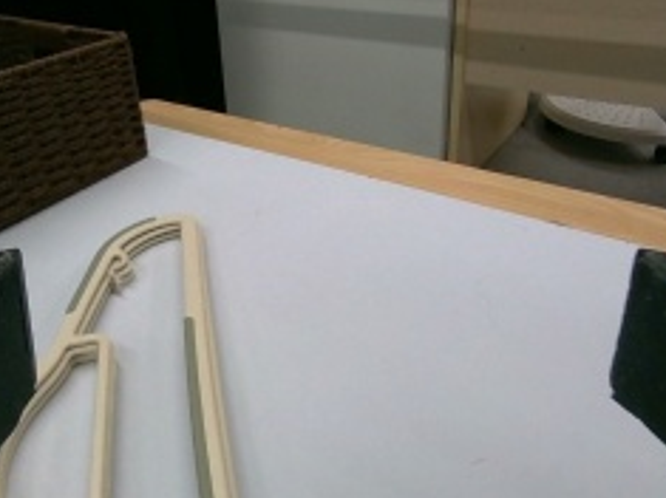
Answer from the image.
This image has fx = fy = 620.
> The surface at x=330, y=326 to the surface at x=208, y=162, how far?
26 cm.
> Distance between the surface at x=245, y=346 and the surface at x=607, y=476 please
19 cm.
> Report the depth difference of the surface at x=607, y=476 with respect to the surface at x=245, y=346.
-7 cm.
